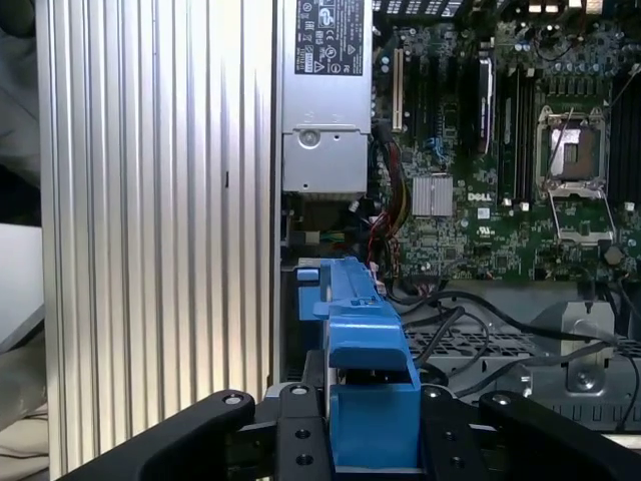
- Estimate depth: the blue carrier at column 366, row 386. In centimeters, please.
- 10.0 cm
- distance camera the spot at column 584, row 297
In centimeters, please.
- 45.7 cm
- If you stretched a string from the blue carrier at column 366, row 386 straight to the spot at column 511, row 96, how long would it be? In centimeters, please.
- 43.3 cm
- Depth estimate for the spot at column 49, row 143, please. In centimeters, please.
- 44.8 cm
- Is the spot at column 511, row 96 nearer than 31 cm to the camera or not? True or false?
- false
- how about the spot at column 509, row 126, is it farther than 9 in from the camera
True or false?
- true
